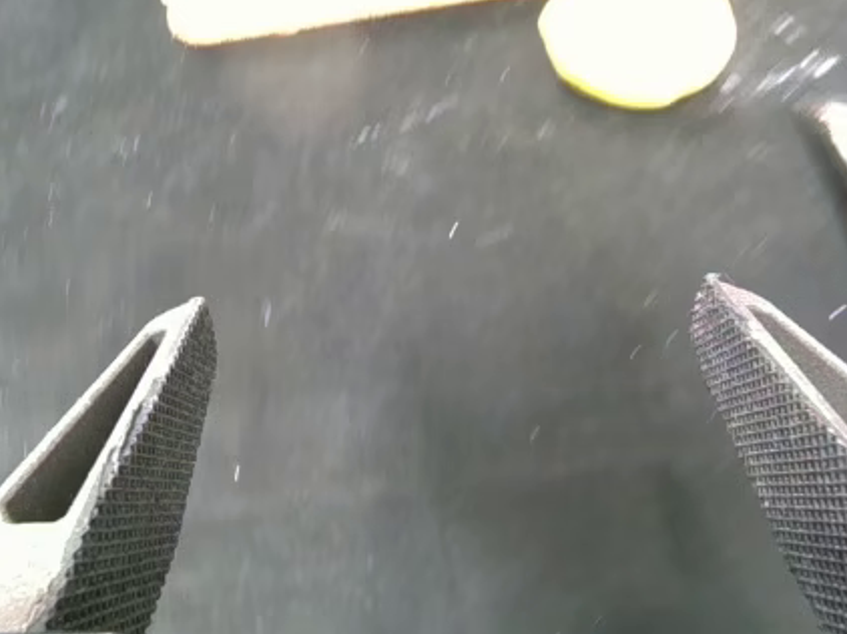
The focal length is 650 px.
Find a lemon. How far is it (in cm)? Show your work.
Position in the image: (639, 45)
Endpoints: (542, 42), (735, 42)
Size in the image = 735 - 542 = 193 px
True size ~ 9.1 cm
Distance = focal length * true size / size in the image = 650 * 9.1 / 193 = 30.6 cm
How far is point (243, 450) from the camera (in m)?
0.277
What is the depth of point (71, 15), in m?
0.415
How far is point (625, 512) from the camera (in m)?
0.254
